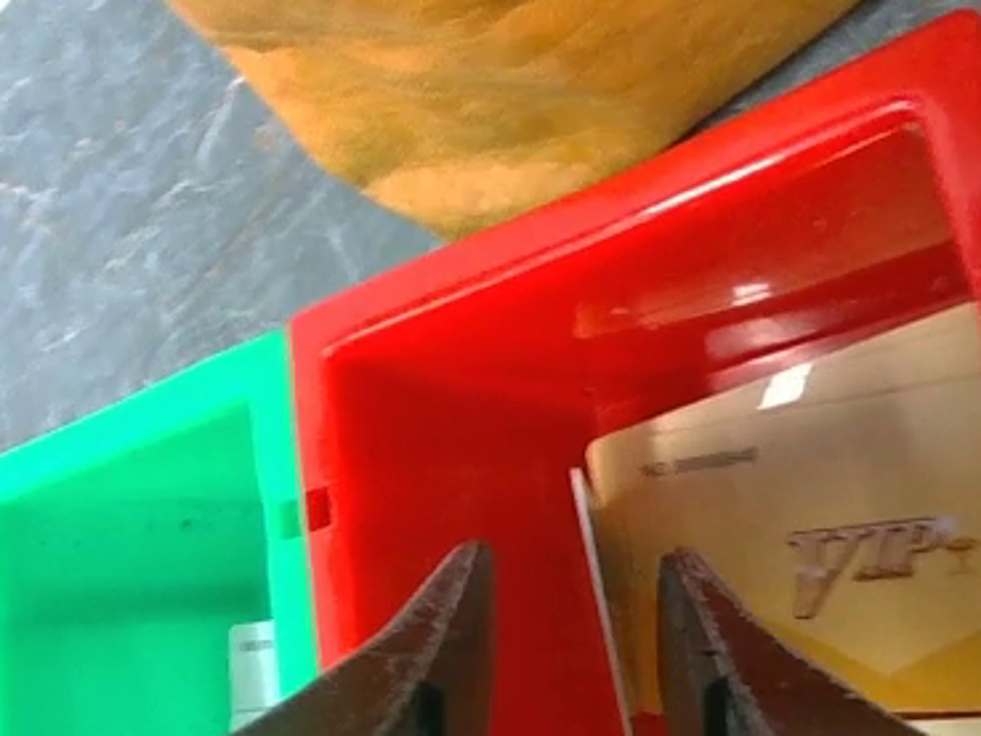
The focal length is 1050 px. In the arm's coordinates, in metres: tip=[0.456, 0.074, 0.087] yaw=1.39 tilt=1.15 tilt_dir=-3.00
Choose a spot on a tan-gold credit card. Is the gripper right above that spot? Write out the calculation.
Tan-gold credit card: pixel (844, 484)
Where the gripper would land: (742, 582)
Gap right in the image ≈ 0.020 m
Gap up in the image ≈ 0.016 m
Image right, in the arm's axes = (cos(yaw), sin(yaw)) = (cos(1.39), sin(1.39)) = (0.180, 0.984)
Image up, in the arm's axes = (-sin(yaw), cos(yaw)) = (-0.984, 0.180)
Move = gap right · image right + gap up · image up = 0.020 · (0.180, 0.984) + 0.016 · (-0.984, 0.180) = (-0.012, 0.023) m
Goal = tip + move = (0.456, 0.074) + (-0.012, 0.023) = (0.444, 0.097) m
Length of the move = √((-0.012)² + 0.023²) = 0.026 m
Lined up (within 0.02 m)? 0.026 ≥ 0.02, so no
